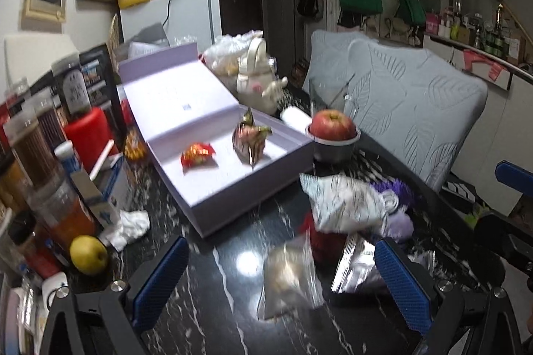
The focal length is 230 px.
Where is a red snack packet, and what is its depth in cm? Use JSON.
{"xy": [197, 155], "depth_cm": 38.5}
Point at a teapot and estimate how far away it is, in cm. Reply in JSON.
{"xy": [257, 80], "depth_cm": 47.9}
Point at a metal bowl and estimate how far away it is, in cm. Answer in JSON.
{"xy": [334, 152], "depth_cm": 36.7}
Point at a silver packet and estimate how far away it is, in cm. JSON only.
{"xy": [356, 269], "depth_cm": 20.1}
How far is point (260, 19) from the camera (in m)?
3.25
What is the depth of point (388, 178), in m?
0.36
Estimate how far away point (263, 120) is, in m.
0.44
